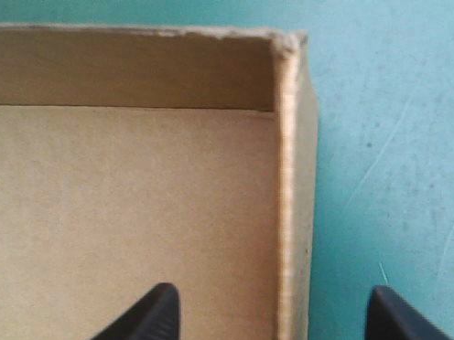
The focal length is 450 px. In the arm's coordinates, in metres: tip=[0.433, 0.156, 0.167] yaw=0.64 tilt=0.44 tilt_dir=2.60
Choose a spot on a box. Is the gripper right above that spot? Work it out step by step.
Box: at (145, 154)
Going straight down, the gripper lands at: (271, 316)
Offset right in the image ≈ -0.071 m
Offset up in the image ≈ 0.055 m
Image right, in the arm's axes = (cos(yaw), sin(yaw)) = (cos(0.64), sin(0.64)) = (0.802, 0.597)
Image up, in the arm's axes = (-sin(yaw), cos(yaw)) = (-0.597, 0.802)
Move = offset right × image right + offset up × image up = -0.071 × (0.802, 0.597) + 0.055 × (-0.597, 0.802) = (-0.090, 0.002) m
Goal = tip + move = (0.433, 0.156) + (-0.090, 0.002) = (0.343, 0.158) m
Distance to move = √((-0.090)² + 0.002²) = 0.090 m
Lined up (within 0.02 m)? 0.090 ≥ 0.02, so no
